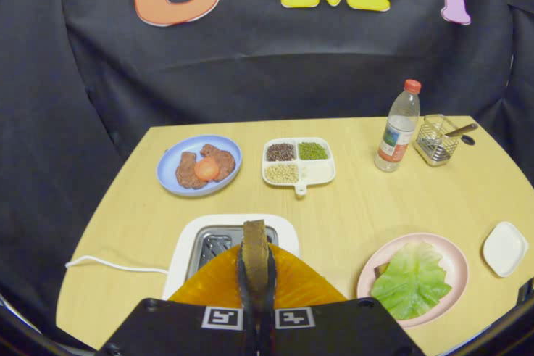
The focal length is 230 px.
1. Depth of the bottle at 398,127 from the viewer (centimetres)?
41.0 centimetres
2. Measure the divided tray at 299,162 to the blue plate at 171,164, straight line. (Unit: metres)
0.301 metres
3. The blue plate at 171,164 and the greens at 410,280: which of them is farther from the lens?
the blue plate
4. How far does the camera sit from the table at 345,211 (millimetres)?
407 millimetres
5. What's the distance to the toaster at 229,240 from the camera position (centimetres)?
21.2 centimetres
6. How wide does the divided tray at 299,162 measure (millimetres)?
162 millimetres
